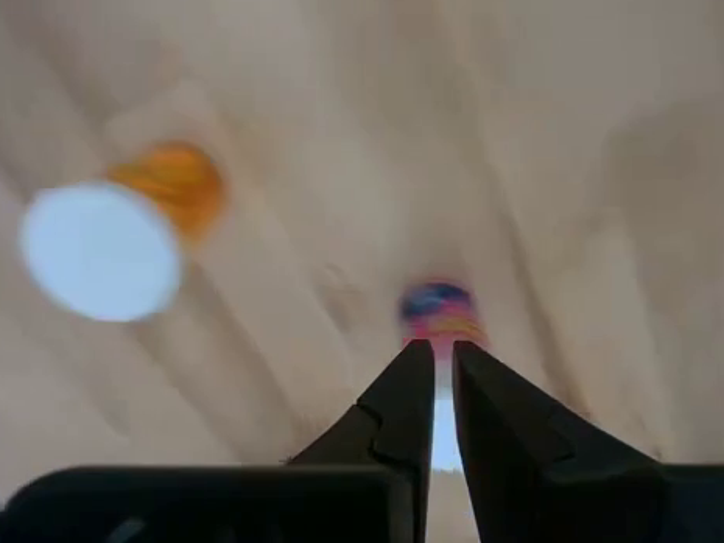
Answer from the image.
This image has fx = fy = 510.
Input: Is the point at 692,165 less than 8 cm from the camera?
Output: No.
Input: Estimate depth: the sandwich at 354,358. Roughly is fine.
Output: Sandwich not visible.
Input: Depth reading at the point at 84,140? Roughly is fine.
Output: ~21 cm.
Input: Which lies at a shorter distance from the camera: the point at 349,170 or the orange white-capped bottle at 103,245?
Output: The orange white-capped bottle at 103,245.
